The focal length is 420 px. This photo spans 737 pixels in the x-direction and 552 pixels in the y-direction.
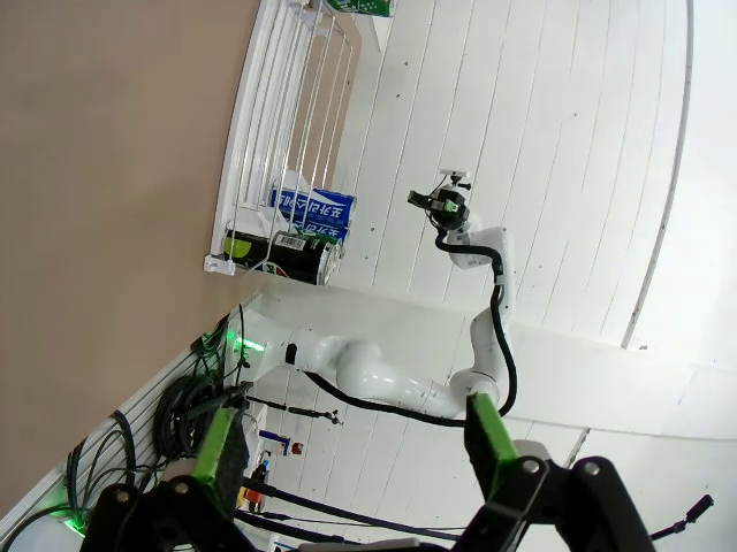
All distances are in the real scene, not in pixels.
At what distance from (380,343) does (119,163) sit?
202.1cm

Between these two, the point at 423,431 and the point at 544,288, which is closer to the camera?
the point at 544,288

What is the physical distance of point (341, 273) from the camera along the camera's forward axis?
2.19 meters

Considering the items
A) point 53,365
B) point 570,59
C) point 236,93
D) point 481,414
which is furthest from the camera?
point 570,59

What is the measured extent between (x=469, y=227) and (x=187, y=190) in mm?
787

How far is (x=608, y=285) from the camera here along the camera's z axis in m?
2.08

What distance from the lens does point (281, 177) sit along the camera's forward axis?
624 mm

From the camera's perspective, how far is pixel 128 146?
28.1cm

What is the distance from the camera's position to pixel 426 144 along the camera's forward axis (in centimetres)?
201.3

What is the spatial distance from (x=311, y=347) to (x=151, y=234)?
0.72 m

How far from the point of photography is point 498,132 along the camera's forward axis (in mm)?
1962

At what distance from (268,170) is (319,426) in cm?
213.6

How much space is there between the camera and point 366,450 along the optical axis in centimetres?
245.6

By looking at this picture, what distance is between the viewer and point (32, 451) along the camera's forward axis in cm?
22.0

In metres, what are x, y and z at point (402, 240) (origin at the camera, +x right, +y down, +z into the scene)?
(0.181, -0.203, 2.125)

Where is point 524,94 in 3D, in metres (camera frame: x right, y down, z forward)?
(0.808, -0.954, 1.895)

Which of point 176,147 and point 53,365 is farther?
point 176,147

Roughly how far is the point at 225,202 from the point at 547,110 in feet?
6.44

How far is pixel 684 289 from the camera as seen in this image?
202.2cm

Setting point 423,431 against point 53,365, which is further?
point 423,431

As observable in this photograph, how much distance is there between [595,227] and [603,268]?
24.0 cm

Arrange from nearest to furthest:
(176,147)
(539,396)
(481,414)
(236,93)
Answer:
(481,414) → (176,147) → (236,93) → (539,396)

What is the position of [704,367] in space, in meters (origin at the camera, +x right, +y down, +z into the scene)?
(2.250, 0.580, 2.094)
